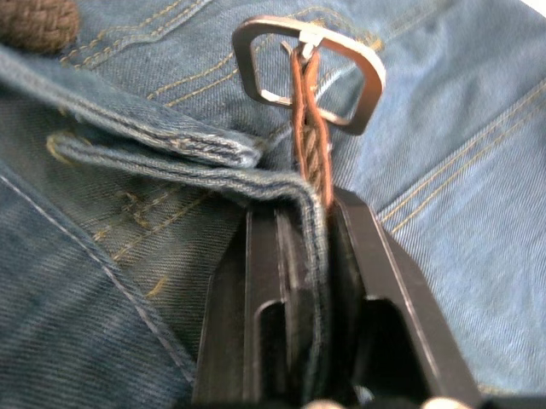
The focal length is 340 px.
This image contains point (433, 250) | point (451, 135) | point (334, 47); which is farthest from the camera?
point (451, 135)

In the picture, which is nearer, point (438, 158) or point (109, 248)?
point (109, 248)

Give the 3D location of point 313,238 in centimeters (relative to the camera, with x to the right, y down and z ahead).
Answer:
(0.8, 0.8, 6.8)

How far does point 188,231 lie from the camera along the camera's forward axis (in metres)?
0.099

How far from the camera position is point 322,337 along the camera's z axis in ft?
0.206

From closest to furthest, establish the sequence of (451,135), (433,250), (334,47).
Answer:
(334,47)
(433,250)
(451,135)

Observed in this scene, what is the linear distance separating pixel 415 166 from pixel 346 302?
0.100 metres

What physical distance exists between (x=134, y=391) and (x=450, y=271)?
10.9 cm

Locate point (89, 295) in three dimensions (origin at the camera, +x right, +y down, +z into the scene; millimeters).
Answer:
(-48, 25, 87)

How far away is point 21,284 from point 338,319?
0.081 metres

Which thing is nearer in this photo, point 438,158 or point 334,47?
point 334,47

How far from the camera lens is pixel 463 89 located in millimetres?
177

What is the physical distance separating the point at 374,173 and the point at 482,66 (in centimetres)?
11.5

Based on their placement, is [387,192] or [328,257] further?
[387,192]

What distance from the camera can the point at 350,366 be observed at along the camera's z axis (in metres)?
0.062

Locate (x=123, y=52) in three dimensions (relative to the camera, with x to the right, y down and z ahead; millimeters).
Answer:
(-59, -58, 131)

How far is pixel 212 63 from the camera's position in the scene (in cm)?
13.7

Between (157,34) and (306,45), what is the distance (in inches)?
3.30

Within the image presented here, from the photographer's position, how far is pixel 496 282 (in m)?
0.129

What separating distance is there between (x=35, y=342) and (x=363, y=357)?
79mm

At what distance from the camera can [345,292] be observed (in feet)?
0.201

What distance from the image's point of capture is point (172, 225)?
0.324 ft

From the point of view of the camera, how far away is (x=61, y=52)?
0.126 meters
